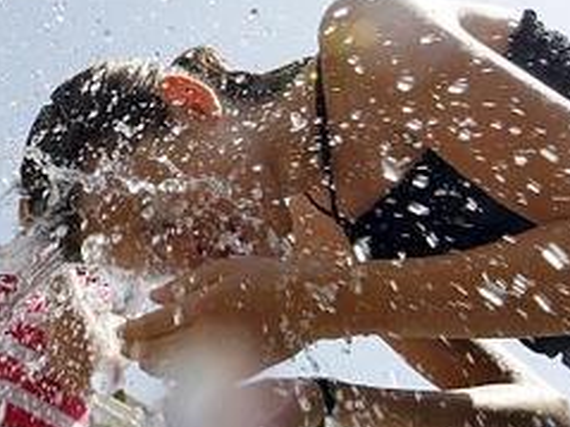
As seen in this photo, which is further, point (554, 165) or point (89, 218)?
point (89, 218)

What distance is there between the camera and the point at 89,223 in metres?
2.82

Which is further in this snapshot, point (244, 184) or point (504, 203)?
point (244, 184)

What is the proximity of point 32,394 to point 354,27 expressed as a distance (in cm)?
158

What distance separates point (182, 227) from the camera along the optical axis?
8.78ft

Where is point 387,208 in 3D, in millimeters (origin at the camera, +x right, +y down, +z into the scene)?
(243, -15, 2338)

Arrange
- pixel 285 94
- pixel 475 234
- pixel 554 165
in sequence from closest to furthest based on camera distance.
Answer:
pixel 554 165 < pixel 475 234 < pixel 285 94

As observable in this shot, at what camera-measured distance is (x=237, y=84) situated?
2917 millimetres

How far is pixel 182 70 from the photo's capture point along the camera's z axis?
9.44ft

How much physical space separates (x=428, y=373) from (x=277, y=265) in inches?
43.6

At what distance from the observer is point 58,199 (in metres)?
2.94

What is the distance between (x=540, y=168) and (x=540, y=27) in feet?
2.09

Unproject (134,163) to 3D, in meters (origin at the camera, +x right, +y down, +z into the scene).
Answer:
(-0.44, -0.15, 2.68)

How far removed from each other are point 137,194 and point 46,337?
27.7 inches

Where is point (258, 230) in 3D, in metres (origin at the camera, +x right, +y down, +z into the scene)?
(-0.08, 0.05, 2.71)

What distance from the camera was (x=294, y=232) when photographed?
273 cm

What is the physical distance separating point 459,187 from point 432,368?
0.71m

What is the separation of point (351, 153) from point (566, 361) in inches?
25.6

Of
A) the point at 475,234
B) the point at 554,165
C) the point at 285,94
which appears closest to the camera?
the point at 554,165

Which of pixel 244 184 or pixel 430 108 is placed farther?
pixel 244 184

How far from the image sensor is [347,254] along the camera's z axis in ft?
8.15

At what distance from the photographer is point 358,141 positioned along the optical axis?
2256 millimetres

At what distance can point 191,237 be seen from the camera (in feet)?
8.72
